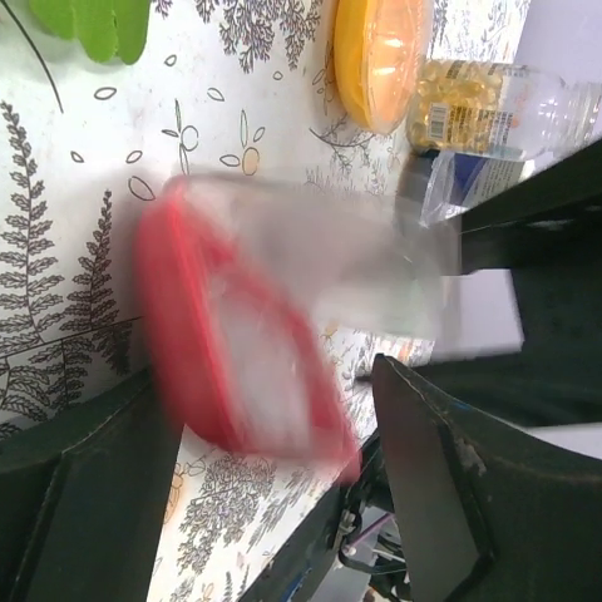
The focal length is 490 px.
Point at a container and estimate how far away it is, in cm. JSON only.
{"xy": [485, 109], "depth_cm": 26.7}
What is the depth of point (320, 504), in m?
0.375
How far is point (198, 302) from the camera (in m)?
0.109
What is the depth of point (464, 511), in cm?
7.4
